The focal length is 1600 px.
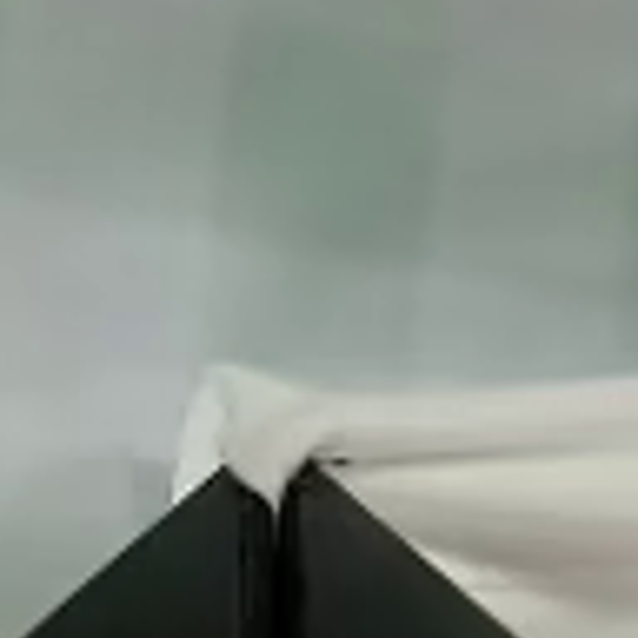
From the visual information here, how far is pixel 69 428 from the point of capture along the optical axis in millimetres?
257

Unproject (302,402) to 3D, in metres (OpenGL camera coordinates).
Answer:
(-0.003, -0.014, -0.271)

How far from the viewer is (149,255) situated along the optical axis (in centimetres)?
26.0

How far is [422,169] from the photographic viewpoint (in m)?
0.28

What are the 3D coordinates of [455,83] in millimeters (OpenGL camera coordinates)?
(24, 42, -282)

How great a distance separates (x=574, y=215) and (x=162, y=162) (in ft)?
0.25

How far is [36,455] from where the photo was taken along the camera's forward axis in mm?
255

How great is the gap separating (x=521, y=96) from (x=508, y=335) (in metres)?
0.04

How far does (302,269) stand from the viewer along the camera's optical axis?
0.27 meters

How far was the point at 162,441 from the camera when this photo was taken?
0.26m

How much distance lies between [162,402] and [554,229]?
79 millimetres

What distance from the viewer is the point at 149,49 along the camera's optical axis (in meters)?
0.26

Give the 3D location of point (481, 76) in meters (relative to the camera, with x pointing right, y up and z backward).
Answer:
(0.029, 0.043, -0.284)

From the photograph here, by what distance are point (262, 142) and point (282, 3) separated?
25 mm

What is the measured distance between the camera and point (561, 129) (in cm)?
28.8

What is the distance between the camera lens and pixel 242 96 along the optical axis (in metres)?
0.27

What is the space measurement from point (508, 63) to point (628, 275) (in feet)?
0.15
